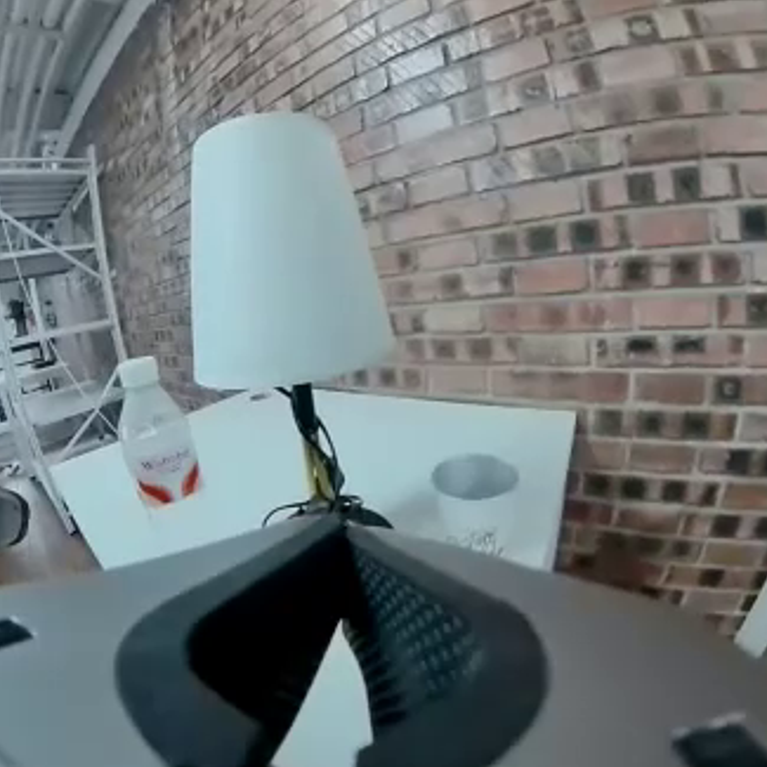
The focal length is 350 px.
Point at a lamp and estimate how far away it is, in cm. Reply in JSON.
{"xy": [274, 256], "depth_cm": 20.7}
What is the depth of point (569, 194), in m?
0.463
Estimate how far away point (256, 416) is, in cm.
77.8
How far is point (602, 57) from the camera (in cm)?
36.7
